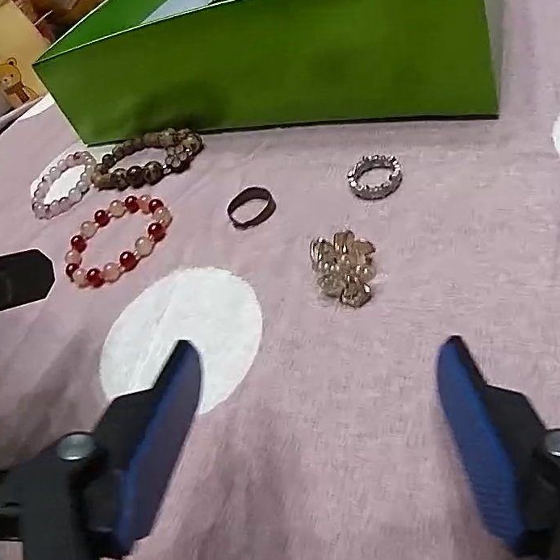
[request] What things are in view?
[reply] Three beaded bracelets, a dark ring-shaped band, a silvery ring-shaped band, a shiny beaded ornament and a green box are on a pink cloth with white dots, with gripper fingers at the edges.
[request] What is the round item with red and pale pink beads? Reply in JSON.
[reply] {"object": "beaded bracelet"}
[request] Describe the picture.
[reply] A gripper is held over a pink cloth with white dots, where several pieces of jewelry lie spread out in front of a green box.
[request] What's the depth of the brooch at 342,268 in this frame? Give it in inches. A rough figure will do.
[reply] 6
